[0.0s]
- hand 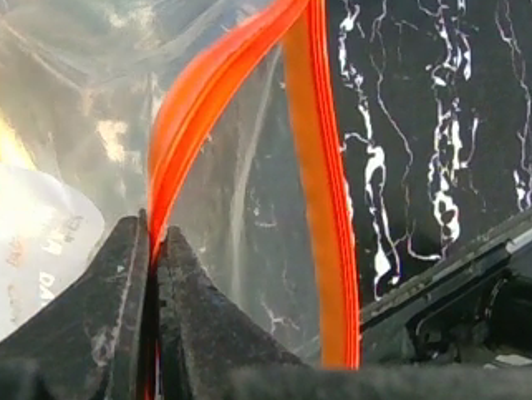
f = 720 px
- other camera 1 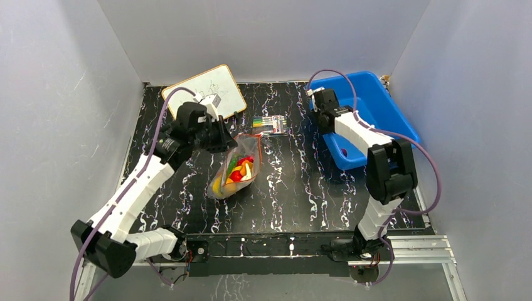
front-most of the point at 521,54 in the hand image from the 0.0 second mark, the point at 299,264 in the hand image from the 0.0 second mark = the point at 299,264 in the hand image from the 0.0 second mark
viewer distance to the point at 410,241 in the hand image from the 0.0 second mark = 55.9 centimeters
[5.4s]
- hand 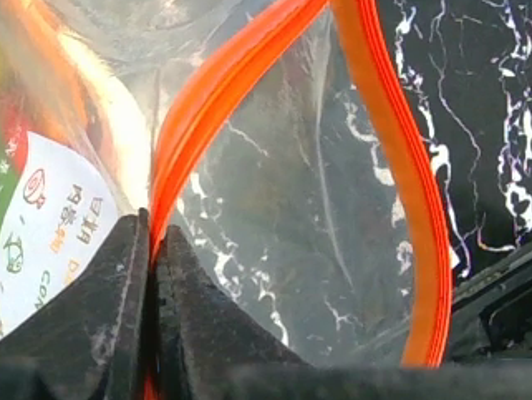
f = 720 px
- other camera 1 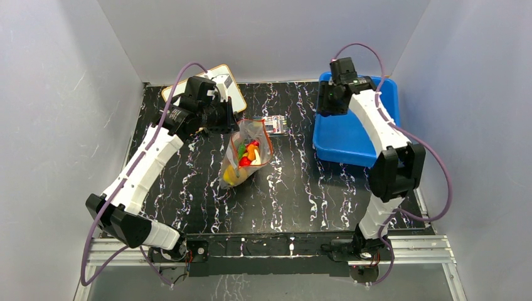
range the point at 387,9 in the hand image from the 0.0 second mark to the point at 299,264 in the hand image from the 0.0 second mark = 19.1 centimeters
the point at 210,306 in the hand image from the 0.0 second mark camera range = 9.5 centimeters
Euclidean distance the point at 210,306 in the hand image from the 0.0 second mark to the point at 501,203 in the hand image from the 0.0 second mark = 56.4 centimeters
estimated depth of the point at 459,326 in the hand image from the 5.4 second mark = 57.2 centimeters
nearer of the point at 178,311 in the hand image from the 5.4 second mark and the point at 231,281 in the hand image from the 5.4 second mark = the point at 178,311 in the hand image from the 5.4 second mark
